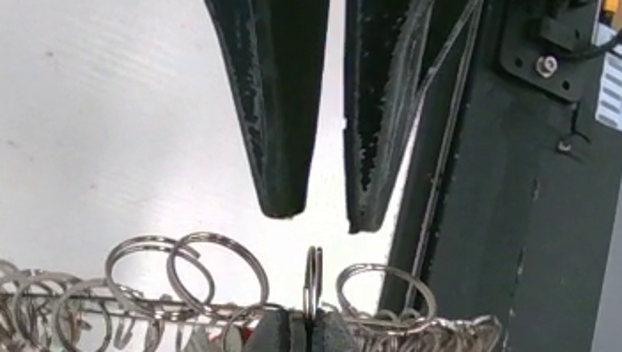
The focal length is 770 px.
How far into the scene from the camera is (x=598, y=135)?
532 mm

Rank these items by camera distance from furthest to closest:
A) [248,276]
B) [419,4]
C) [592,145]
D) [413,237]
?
[592,145] → [413,237] → [248,276] → [419,4]

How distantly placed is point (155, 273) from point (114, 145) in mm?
71

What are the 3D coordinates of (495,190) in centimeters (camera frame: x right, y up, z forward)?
(11.8, -1.0, 49.3)

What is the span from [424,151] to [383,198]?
1.136 ft

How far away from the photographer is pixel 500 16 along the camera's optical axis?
51.6 cm

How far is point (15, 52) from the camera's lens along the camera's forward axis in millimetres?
401

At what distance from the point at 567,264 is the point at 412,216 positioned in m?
0.117

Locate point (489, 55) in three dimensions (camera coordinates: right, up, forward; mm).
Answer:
(117, 78, 509)

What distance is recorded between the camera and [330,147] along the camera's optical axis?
1.499 ft

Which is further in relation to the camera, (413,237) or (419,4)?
(413,237)

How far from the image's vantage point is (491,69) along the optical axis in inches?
19.99

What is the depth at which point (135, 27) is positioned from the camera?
0.427m

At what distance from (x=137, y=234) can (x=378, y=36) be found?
1.016ft

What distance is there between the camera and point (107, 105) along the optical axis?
0.413 m

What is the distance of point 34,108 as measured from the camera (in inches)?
15.70

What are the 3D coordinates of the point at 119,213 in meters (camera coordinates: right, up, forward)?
(-0.100, -0.020, 0.403)

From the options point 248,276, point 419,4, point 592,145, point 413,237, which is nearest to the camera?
point 419,4

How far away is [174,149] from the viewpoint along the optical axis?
0.421 meters

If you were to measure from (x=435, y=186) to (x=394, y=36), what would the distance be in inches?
14.60

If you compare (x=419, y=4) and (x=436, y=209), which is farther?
(x=436, y=209)

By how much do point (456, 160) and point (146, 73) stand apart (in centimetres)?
19.7
